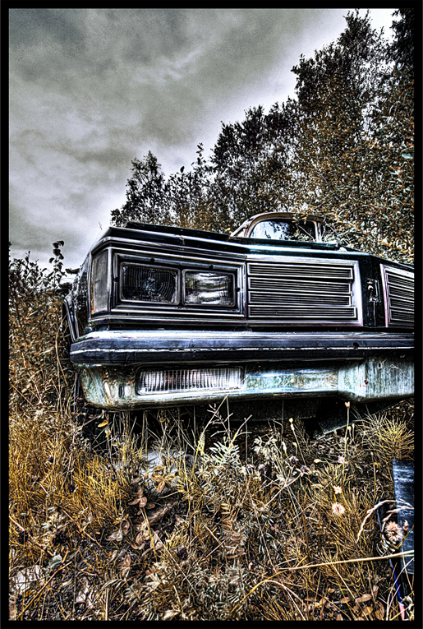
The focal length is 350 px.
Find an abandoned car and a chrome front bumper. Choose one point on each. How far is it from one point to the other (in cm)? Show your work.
Abandoned car: at (241, 321), depth ~ 116.9 cm
Chrome front bumper: at (255, 363), depth ~ 110.4 cm
Gap across the image ~ 13.7 cm
Depth gap = 116.9 - 110.4 = 6.5 cm
Straight-line distance = sqrt(gap across the image**2 + depth gap**2) = sqrt(13.7**2 + 6.5**2) = 15.2 cm
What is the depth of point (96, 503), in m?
1.050
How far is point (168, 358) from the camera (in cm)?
99.4
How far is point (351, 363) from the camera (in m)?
1.217
